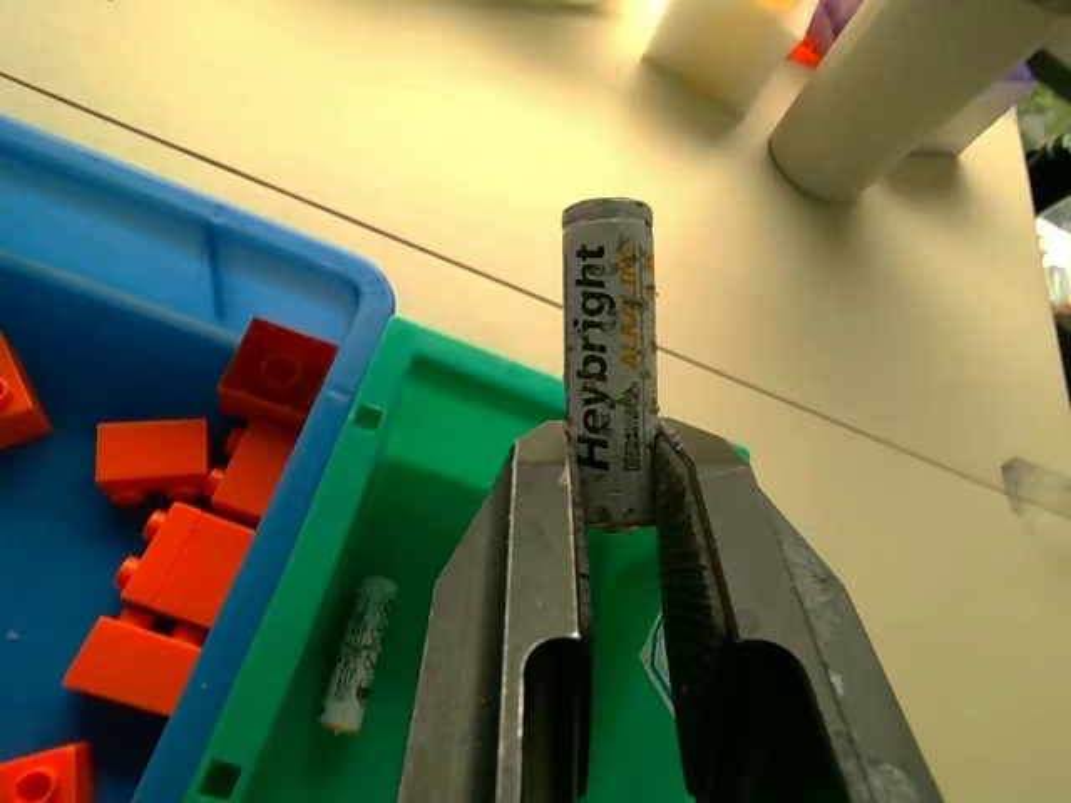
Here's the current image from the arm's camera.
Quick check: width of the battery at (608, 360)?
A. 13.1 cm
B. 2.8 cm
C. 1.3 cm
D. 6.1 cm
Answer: C
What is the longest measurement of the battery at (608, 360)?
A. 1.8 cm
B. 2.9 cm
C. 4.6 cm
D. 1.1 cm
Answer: C
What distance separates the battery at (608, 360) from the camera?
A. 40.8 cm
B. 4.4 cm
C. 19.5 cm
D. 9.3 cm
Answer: D
